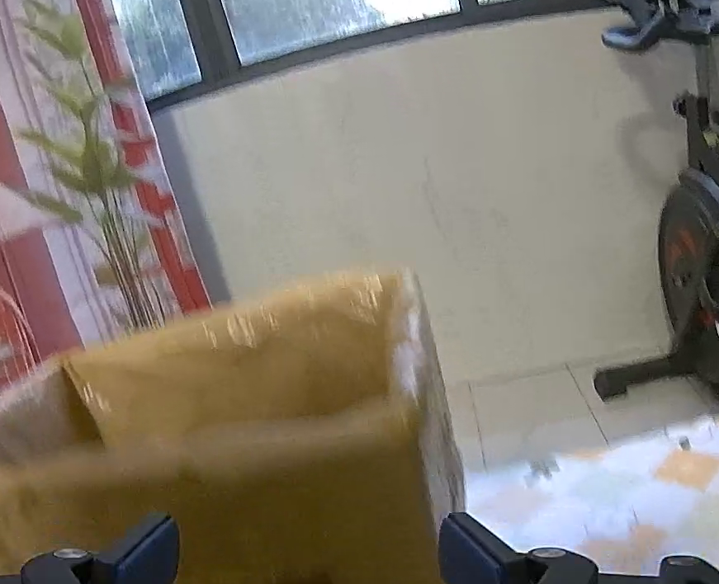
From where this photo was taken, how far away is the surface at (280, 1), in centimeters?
approx. 169.4cm
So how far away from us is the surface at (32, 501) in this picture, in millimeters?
approx. 245mm
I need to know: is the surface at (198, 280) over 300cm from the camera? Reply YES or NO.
NO
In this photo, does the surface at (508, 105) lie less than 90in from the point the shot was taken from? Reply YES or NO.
YES
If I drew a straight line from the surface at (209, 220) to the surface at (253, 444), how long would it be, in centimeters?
approx. 158.9cm
